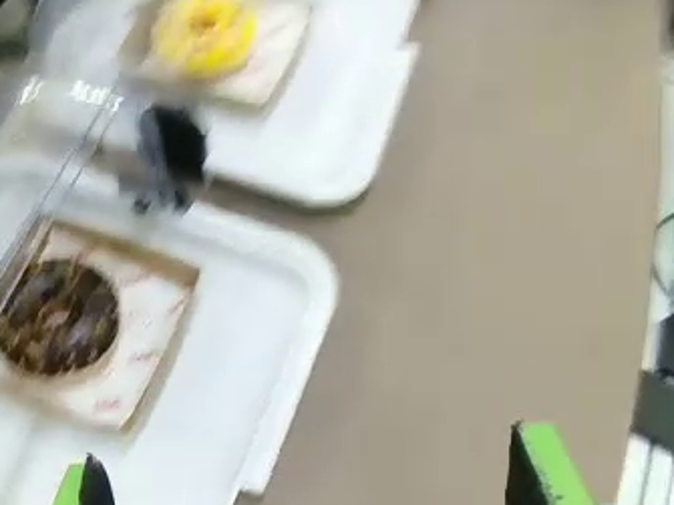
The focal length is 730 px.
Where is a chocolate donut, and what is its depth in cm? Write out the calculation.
Position in the image: (57, 322)
Edge pixels: (31, 373), (91, 268)
Size in the image = sqrt((91 - 31)^2 + (373 - 268)^2) = 121 px
Physical size: about 8.6 cm
Distance from the camera = focal length * physical size / size in the image = 730 * 8.6 / 121 = 51.9 cm
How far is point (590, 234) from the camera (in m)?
0.558
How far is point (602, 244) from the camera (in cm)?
55.5
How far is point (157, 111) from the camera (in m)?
0.518
